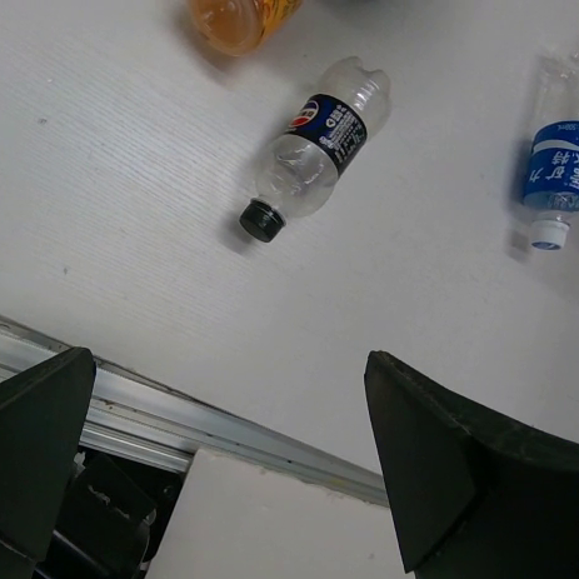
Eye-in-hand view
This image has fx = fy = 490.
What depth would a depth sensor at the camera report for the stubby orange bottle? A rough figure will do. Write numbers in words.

Thirty-three centimetres

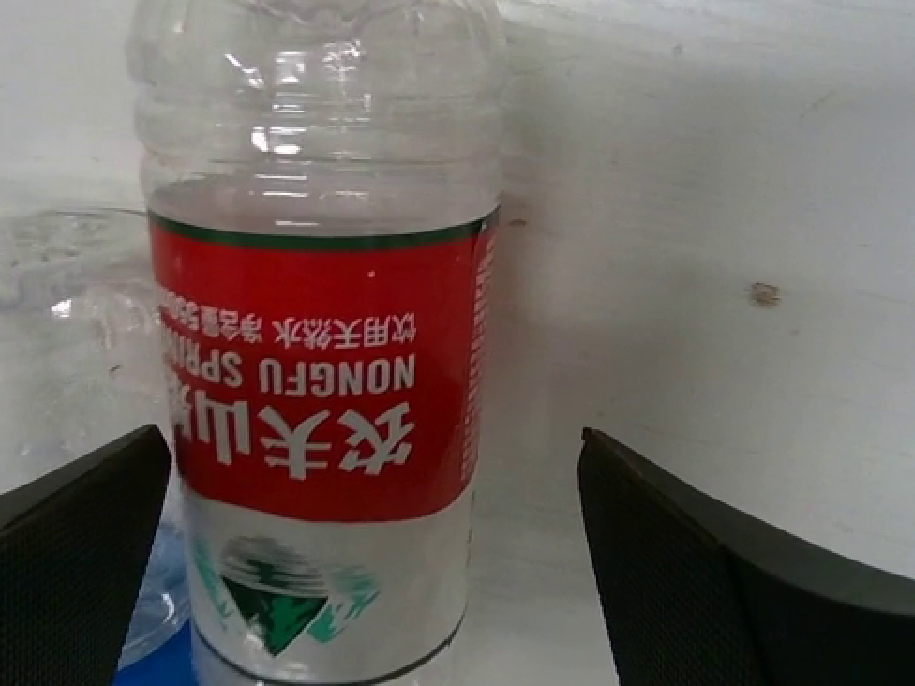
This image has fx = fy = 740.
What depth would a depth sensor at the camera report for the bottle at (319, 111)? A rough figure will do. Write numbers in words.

Eleven centimetres

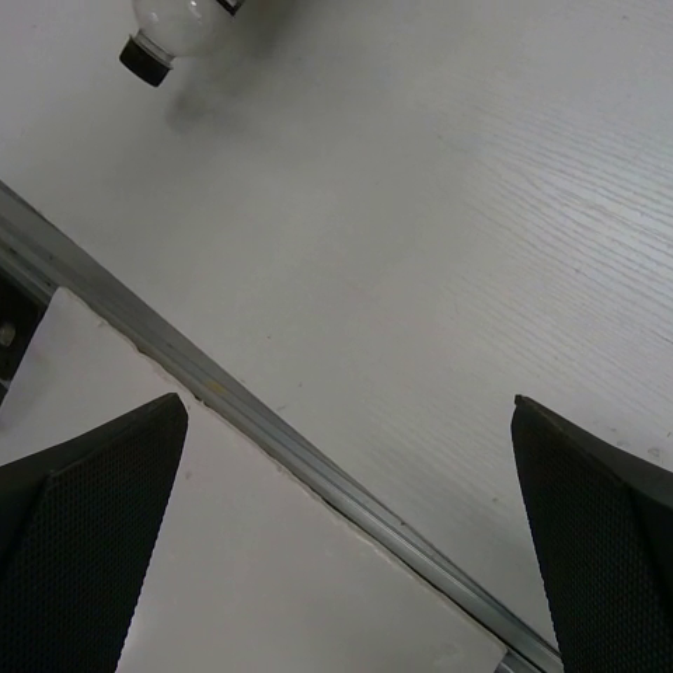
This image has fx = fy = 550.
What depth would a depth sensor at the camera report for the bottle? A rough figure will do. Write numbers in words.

Thirty-five centimetres

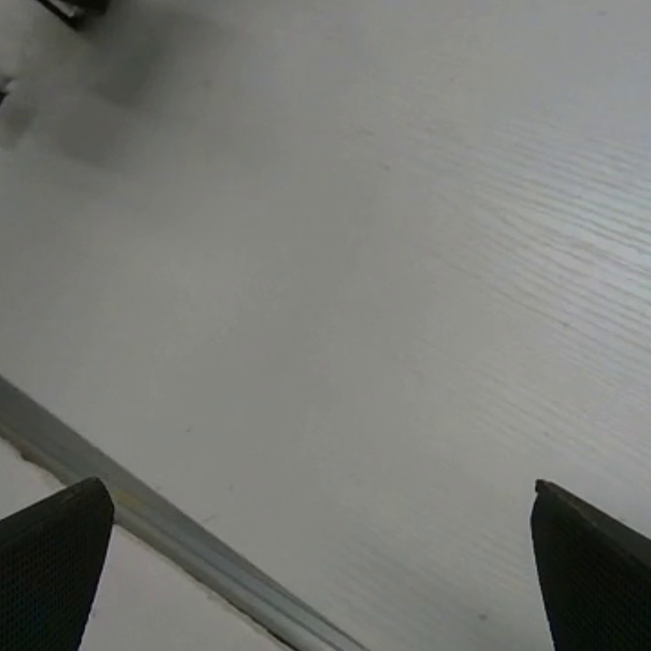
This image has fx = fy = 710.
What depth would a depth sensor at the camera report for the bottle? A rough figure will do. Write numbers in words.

Thirty-nine centimetres

